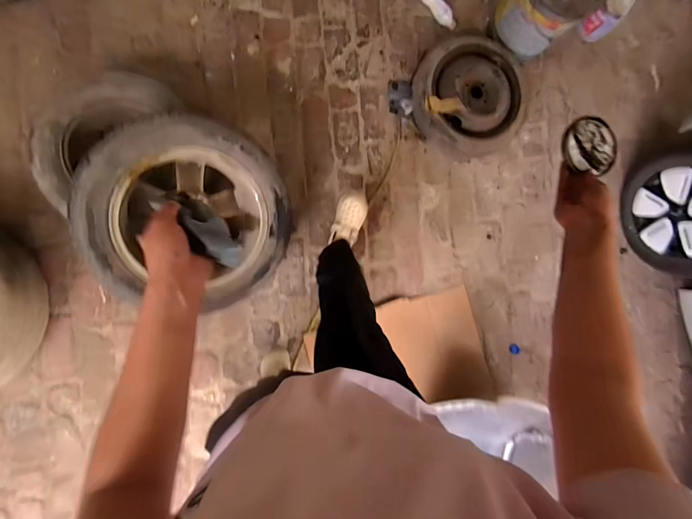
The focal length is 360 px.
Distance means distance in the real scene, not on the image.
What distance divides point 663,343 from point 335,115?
1.70m

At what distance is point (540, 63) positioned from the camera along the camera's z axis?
1496 millimetres

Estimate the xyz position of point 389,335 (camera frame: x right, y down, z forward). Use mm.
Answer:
(172, 299, 1411)

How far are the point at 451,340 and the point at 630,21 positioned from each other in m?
1.53

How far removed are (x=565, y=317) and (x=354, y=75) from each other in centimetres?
125.2

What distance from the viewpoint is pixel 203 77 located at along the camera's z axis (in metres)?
1.29

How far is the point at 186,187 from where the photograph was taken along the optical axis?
1124mm

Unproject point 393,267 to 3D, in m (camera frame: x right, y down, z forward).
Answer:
(0.190, 0.032, 1.422)

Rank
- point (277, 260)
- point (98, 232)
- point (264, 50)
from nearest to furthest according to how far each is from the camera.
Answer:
point (98, 232)
point (277, 260)
point (264, 50)

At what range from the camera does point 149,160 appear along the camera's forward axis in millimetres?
941

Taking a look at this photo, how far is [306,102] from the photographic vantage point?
4.434ft

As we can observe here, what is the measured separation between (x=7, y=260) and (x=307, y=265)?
900 millimetres

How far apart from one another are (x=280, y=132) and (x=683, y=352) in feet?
6.28

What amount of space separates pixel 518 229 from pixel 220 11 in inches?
55.48

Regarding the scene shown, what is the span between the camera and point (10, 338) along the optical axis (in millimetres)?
1061

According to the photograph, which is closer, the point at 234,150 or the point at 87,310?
the point at 234,150

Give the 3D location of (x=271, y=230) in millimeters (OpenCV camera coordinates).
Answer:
(-241, -94, 1149)

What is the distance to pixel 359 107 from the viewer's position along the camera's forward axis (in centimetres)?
138.1

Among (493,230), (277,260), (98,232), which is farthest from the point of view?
(493,230)

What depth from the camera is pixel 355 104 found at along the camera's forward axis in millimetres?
1368

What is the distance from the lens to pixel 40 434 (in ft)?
4.04

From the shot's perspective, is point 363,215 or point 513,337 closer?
point 363,215

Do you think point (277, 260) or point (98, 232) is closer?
point (98, 232)
